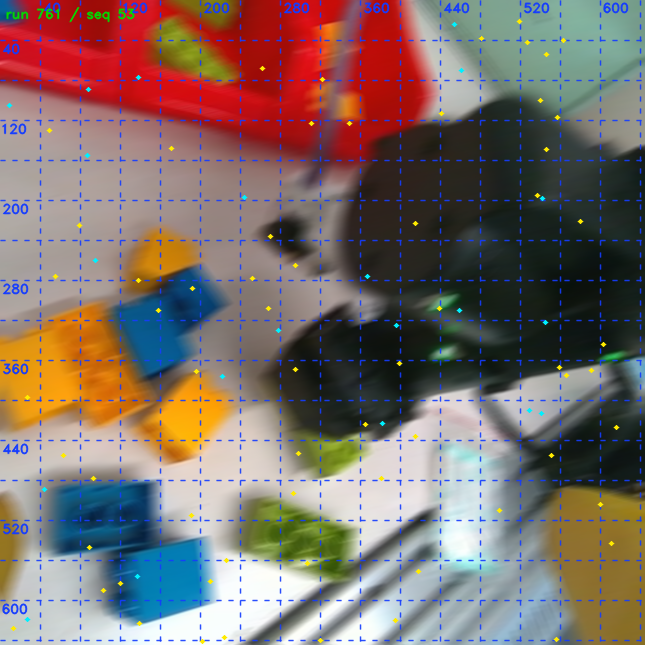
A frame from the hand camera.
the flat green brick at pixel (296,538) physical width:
3.1 centimeters.
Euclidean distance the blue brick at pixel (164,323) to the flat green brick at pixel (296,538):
14.5 centimeters.
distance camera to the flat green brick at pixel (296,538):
30.6 centimeters.
